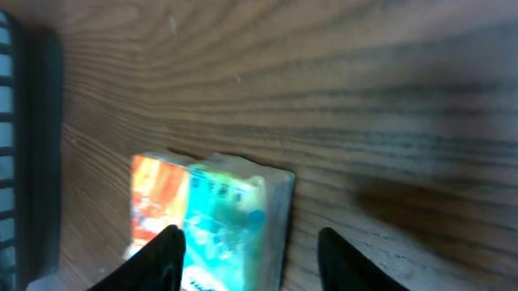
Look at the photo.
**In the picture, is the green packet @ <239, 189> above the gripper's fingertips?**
Yes

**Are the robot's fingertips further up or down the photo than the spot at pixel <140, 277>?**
Up

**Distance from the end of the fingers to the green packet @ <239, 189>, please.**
Approximately 23 mm

